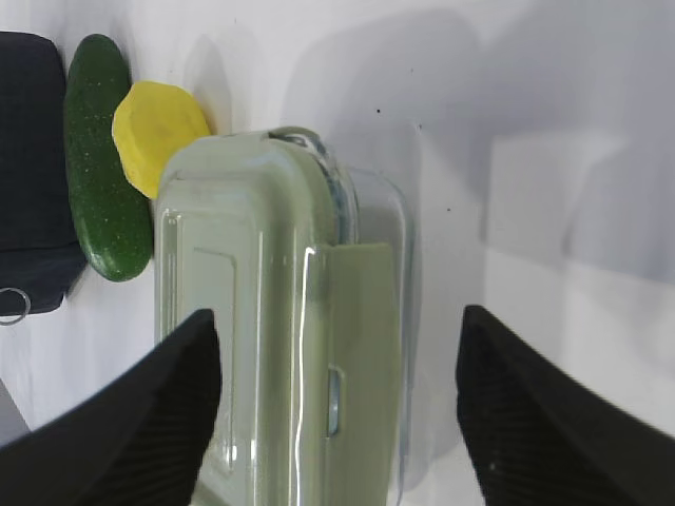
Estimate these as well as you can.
| gripper advance to level with the cucumber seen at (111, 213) | 210 mm |
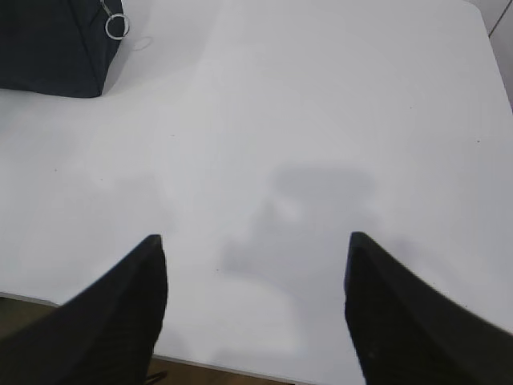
| gripper advance to level with the bag seen at (59, 44) | 319 mm |
